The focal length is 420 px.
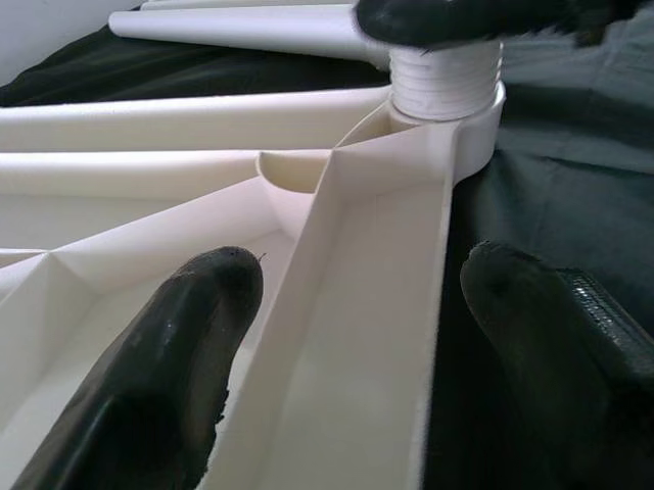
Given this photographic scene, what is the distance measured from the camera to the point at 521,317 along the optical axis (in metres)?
0.078

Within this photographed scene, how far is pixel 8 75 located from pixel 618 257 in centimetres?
59.7

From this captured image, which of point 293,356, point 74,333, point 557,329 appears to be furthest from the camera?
point 74,333

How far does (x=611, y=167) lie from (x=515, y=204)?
0.052 meters

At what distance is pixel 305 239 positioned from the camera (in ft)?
0.531

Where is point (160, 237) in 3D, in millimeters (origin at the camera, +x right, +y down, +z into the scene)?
(-79, -3, 192)

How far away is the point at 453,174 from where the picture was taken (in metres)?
0.195

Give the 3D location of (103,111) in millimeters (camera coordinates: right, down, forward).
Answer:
(-148, -84, 268)

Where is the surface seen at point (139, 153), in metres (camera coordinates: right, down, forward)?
(-0.105, -0.048, 0.225)

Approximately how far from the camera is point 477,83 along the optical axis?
17.6 cm

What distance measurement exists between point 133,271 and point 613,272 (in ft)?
0.687

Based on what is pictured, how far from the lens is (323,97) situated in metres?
0.218

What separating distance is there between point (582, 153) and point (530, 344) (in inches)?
7.08

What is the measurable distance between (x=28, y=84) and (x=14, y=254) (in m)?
0.322

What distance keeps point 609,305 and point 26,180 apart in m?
0.316

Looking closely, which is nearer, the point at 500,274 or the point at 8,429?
the point at 500,274

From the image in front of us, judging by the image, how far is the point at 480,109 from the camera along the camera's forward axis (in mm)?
186

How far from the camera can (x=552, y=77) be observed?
10.68 inches

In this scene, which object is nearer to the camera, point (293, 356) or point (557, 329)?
point (557, 329)

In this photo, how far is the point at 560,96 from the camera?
255 mm

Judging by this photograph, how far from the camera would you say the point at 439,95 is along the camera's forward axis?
0.178m

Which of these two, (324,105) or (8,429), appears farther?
(324,105)

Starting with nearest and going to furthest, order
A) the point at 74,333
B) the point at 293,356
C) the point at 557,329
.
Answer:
1. the point at 557,329
2. the point at 293,356
3. the point at 74,333
